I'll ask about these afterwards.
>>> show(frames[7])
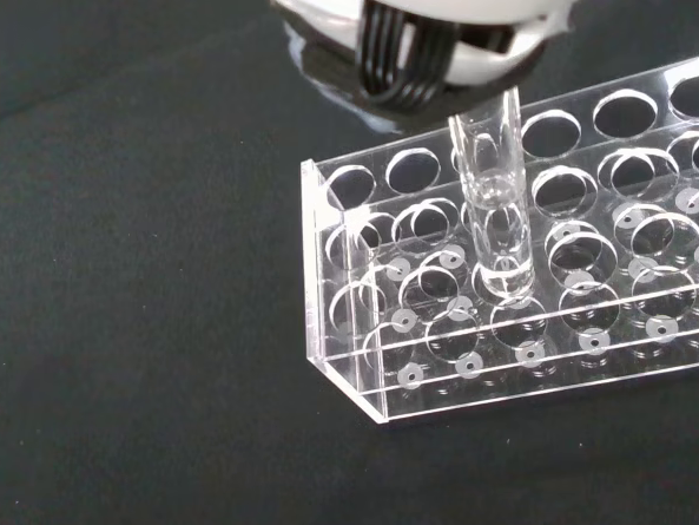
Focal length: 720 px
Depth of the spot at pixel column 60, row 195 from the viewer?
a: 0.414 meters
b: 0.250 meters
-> a: 0.414 meters
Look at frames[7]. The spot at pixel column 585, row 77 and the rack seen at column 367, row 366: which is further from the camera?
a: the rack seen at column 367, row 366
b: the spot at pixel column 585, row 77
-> b: the spot at pixel column 585, row 77
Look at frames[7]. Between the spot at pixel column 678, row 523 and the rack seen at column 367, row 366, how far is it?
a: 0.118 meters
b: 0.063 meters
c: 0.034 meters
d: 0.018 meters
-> a: 0.118 meters
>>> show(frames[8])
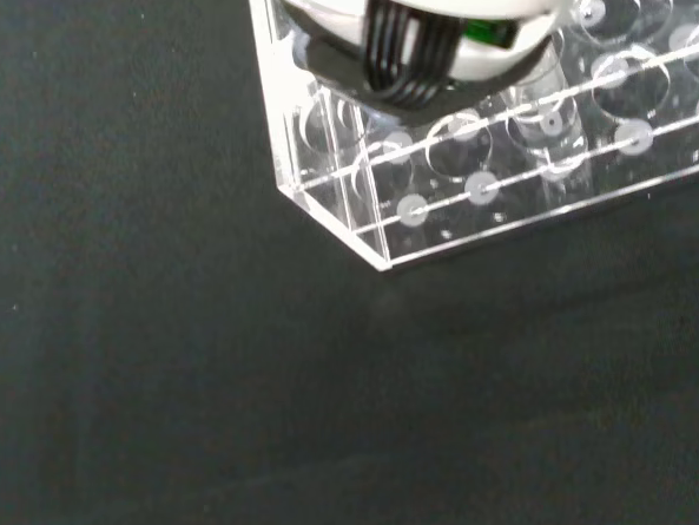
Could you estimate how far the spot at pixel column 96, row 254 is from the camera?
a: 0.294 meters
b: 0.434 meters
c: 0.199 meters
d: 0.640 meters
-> a: 0.294 meters
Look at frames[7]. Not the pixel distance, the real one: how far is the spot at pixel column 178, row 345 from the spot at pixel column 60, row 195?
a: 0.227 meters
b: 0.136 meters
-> b: 0.136 meters
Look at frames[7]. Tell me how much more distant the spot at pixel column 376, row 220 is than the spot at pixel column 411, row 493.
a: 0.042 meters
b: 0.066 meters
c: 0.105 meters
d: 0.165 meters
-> a: 0.042 meters
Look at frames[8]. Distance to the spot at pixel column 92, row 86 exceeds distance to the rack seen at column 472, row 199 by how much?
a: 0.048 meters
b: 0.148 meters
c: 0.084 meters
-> c: 0.084 meters
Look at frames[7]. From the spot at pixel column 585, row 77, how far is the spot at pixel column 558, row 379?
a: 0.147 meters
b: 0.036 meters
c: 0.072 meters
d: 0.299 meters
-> a: 0.147 meters
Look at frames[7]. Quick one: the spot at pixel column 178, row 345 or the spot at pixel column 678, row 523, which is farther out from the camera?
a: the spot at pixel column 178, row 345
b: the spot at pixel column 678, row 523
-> a: the spot at pixel column 178, row 345
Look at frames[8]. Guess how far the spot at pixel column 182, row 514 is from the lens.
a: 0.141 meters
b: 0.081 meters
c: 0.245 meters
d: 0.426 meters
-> c: 0.245 meters
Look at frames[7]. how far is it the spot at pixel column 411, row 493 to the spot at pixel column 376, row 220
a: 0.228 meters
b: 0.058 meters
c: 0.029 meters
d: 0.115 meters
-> d: 0.115 meters
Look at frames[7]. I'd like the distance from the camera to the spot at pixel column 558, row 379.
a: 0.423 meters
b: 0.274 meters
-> b: 0.274 meters
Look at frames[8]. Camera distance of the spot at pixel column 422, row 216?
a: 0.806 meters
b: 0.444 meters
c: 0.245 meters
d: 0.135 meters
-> c: 0.245 meters
